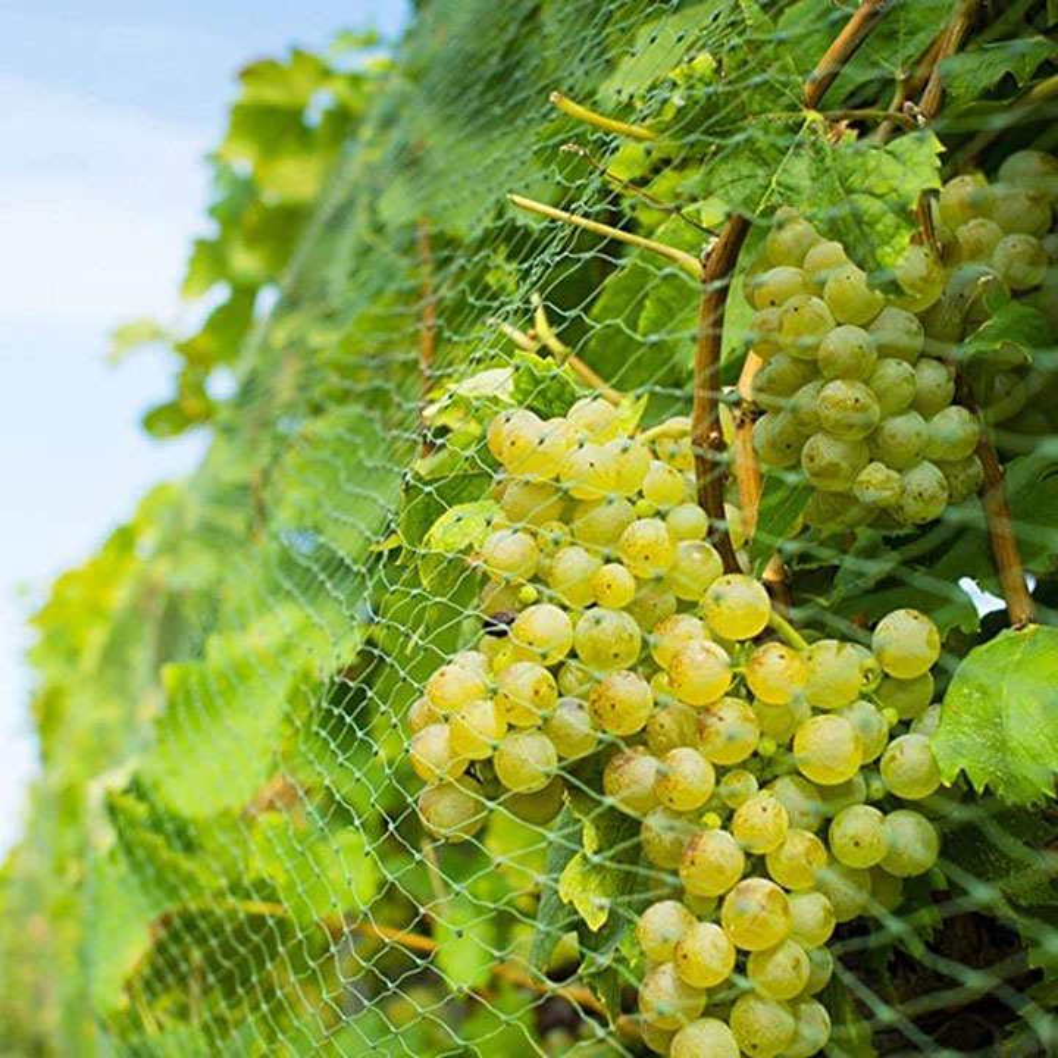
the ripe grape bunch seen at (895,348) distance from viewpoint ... 44.3 centimeters
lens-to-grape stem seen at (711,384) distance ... 47.4 centimeters
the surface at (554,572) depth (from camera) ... 45.3 centimeters
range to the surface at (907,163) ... 44.9 centimeters
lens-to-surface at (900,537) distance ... 47.5 centimeters
